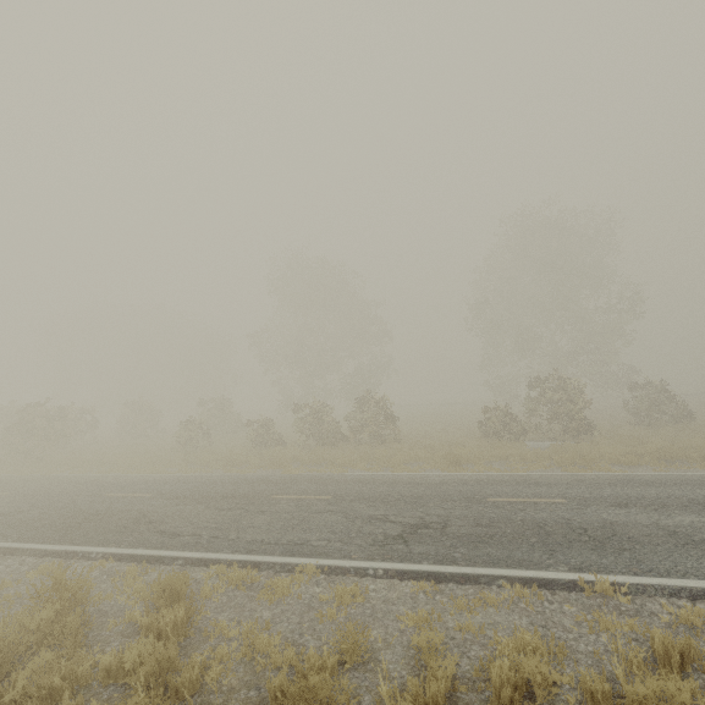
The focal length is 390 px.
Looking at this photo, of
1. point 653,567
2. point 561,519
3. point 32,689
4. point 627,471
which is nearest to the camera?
point 32,689

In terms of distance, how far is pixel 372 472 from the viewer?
49.9 feet

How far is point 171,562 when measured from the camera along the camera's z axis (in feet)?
24.9

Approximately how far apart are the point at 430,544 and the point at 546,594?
2.13 meters

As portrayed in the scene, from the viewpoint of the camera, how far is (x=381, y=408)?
2150cm

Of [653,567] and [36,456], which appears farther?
[36,456]

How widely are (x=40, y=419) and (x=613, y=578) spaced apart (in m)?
27.1

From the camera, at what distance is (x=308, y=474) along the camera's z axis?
14.6m

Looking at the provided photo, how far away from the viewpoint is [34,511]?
11.1 metres

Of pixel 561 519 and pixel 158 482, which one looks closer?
pixel 561 519

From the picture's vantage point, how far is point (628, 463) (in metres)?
14.0

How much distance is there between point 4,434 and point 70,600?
22925 millimetres

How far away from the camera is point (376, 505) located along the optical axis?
991 cm

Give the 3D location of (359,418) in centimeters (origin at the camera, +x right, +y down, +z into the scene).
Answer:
(39, 360, 2134)

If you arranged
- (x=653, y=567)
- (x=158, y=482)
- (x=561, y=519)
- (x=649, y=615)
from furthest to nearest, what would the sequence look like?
(x=158, y=482)
(x=561, y=519)
(x=653, y=567)
(x=649, y=615)

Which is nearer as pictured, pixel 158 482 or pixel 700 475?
pixel 700 475

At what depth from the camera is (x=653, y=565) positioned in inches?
247

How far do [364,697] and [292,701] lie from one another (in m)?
0.92

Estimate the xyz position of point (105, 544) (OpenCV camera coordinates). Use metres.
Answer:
(-5.33, 4.15, 8.48)

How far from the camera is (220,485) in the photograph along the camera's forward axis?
13078 millimetres

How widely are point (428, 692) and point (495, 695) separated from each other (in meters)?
0.73

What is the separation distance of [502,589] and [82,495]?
12881 millimetres

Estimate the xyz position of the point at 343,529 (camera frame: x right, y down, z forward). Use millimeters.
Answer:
(-187, 3791, 8438)
